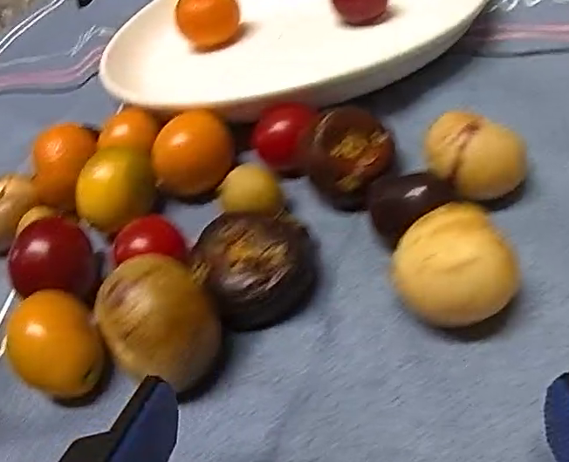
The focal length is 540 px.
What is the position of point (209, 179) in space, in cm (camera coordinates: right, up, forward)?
(-3.4, 2.3, 23.9)

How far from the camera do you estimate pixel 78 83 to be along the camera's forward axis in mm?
392

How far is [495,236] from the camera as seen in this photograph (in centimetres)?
14.7

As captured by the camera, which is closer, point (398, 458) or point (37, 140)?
point (398, 458)

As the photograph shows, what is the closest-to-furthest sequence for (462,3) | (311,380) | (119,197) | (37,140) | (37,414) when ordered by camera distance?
(311,380)
(37,414)
(119,197)
(37,140)
(462,3)

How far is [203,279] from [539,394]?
11.5cm

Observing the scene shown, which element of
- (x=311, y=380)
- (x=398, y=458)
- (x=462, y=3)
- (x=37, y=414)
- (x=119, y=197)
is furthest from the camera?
(x=462, y=3)

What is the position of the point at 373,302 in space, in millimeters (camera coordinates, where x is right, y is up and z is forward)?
(30, -24, 180)

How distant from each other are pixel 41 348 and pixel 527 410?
0.159 m

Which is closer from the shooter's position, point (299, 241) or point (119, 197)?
point (299, 241)

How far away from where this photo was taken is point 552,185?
0.192 meters

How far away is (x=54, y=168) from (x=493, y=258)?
20.8 centimetres

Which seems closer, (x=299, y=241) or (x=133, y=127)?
(x=299, y=241)

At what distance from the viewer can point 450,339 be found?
0.161 meters

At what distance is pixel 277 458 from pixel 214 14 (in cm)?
28.5

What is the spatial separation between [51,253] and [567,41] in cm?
28.0

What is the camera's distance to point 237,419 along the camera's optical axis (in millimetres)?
162

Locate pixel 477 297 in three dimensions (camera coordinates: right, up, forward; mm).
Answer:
(55, -19, 145)

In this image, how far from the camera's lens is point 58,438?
0.175 m

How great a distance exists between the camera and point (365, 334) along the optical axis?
172 mm

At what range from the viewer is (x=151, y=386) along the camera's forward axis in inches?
4.30

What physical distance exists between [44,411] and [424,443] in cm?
14.1

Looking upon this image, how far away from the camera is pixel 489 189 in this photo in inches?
7.28
